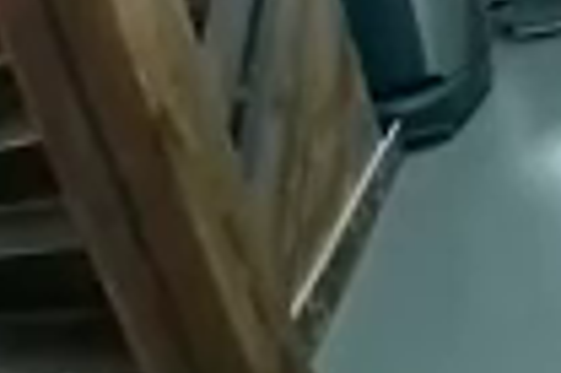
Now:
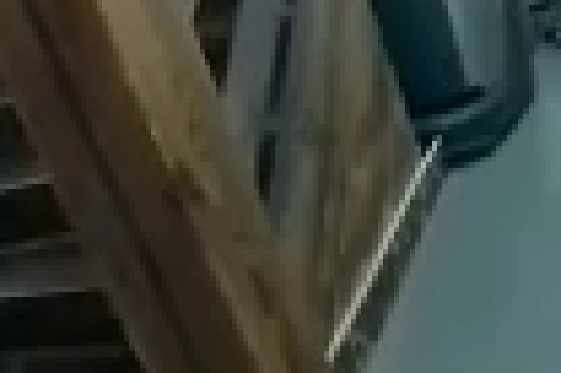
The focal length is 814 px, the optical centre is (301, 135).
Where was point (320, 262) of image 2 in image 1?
[284, 229]
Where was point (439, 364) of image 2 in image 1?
[395, 332]
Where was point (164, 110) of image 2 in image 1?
[150, 58]
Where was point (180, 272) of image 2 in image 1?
[157, 216]
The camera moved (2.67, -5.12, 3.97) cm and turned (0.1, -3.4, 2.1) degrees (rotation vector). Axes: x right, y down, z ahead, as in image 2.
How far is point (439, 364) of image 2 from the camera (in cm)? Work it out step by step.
In image 1: (395, 332)
Lens distortion: too large to triangulate
Estimated depth ~ 135.6 cm
